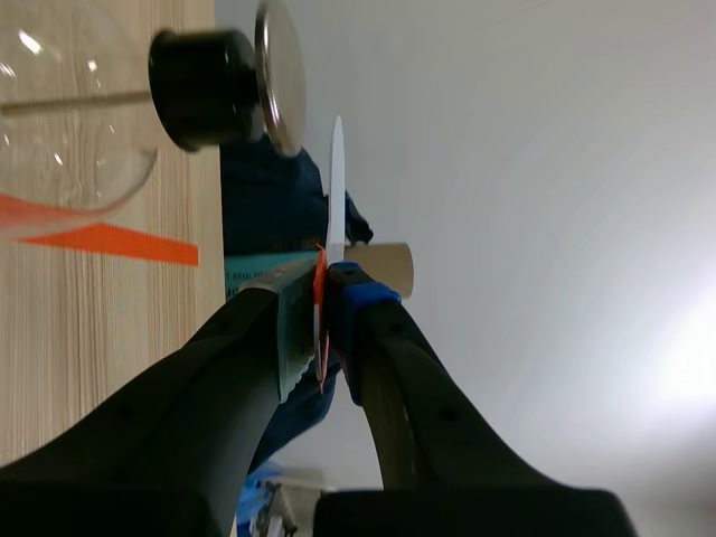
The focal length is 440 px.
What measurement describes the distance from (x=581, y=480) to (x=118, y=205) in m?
2.264

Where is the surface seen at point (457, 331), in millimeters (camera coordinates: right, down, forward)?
(272, 195, 1299)

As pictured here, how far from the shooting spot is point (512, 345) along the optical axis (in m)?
1.339

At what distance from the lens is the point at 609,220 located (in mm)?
1031

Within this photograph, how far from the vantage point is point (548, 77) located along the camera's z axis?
2.702ft

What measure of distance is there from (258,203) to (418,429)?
0.491m

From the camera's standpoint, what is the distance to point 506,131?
2.922 feet

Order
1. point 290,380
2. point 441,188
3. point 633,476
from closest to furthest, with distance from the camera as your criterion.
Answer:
1. point 290,380
2. point 441,188
3. point 633,476

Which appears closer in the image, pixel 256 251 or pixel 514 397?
pixel 256 251

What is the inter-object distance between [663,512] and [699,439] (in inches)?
26.91

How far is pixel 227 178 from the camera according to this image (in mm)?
527

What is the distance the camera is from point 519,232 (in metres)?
1.055

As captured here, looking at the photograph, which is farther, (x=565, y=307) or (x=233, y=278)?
(x=565, y=307)

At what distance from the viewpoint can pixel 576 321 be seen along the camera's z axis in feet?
4.140

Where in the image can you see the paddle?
[336,189]

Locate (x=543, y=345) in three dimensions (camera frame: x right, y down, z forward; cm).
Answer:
(54.5, 24.3, 133.6)

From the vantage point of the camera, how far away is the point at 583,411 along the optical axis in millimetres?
1575

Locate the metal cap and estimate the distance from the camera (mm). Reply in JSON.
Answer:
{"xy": [281, 75], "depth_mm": 129}

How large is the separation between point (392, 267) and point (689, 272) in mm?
979
